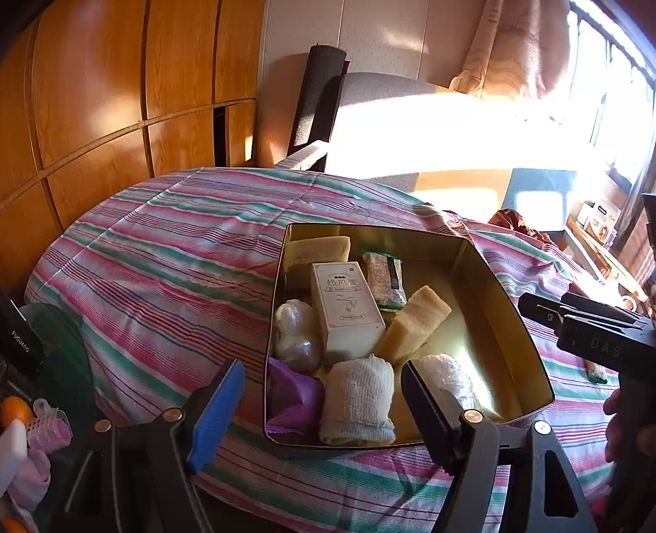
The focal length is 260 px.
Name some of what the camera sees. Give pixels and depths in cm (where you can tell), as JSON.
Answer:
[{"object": "striped bedcover", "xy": [161, 258], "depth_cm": 33.8}, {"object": "wrapped snack bar", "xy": [383, 279], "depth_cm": 30.9}, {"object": "rolled white cloth", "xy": [360, 403], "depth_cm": 16.7}, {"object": "purple cloth", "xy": [293, 399], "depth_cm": 17.0}, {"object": "window", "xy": [613, 79]}, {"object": "white carton", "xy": [345, 309], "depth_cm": 22.9}]

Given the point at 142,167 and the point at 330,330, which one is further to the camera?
the point at 142,167

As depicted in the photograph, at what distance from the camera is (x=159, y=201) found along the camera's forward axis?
48.6 centimetres

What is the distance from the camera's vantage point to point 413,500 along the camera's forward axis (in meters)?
0.14

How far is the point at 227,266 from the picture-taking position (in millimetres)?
342

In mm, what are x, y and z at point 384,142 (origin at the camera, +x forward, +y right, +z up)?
(943, 222, 498)

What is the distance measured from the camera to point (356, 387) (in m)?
0.18

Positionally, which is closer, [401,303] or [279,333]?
[279,333]

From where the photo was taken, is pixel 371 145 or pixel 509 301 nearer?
pixel 509 301

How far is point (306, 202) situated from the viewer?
1.638 feet

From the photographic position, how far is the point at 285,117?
1215mm

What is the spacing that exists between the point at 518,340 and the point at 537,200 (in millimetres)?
963

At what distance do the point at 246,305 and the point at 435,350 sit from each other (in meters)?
0.22

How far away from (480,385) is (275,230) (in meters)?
0.36

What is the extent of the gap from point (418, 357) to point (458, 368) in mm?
61

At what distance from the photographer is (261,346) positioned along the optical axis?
0.25m

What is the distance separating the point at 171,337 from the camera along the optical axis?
23.9 centimetres

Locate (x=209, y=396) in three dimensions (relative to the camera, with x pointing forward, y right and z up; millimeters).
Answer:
(77, -42, -45)
